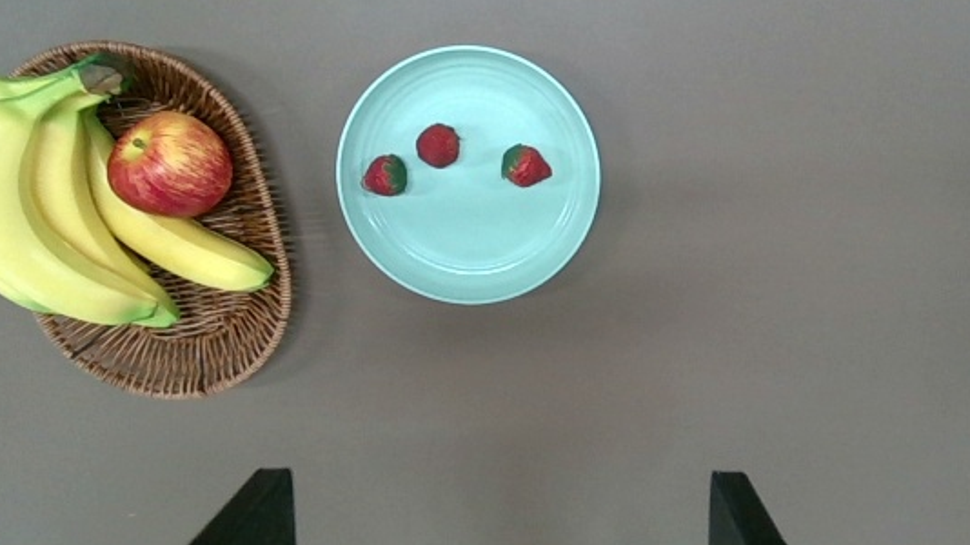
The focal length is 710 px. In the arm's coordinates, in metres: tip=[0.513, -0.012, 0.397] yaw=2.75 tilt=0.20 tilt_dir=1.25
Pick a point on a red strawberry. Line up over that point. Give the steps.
Red strawberry: pixel (525, 166)
Going straight down, the gripper lands at: (526, 163)
Gap right in the picture: about 0.000 m
Gap up in the picture: about -0.002 m
Picture right, in the arm's axes = (cos(yaw), sin(yaw)) = (cos(2.75), sin(2.75)) = (-0.924, 0.382)
Picture up, in the arm's axes = (-sin(yaw), cos(yaw)) = (-0.382, -0.924)
Move = gap right * picture right + gap up * picture up = 0.000 * (-0.924, 0.382) + (-0.002) * (-0.382, -0.924) = (0.001, 0.002) m
Target = tip + move = (0.513, -0.012) + (0.001, 0.002) = (0.514, -0.010) m
Length of the move = sqrt(0.001^2 + 0.002^2) = 0.002 m
Lined up already (within 0.02 m)? 0.002 < 0.02, so yes
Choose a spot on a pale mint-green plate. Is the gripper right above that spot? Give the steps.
Pale mint-green plate: pixel (467, 238)
Going straight down, the gripper lands at: (526, 163)
Gap right in the picture: about -0.049 m
Gap up in the picture: about -0.066 m
Picture right, in the arm's axes = (cos(yaw), sin(yaw)) = (cos(2.75), sin(2.75)) = (-0.924, 0.382)
Picture up, in the arm's axes = (-sin(yaw), cos(yaw)) = (-0.382, -0.924)
Move = gap right * picture right + gap up * picture up = -0.049 * (-0.924, 0.382) + (-0.066) * (-0.382, -0.924) = (0.070, 0.042) m
Target = tip + move = (0.513, -0.012) + (0.070, 0.042) = (0.583, 0.030) m
Length of the move = sqrt(0.070^2 + 0.042^2) = 0.082 m
Lined up (within 0.02 m)? 0.082 >= 0.02, so no
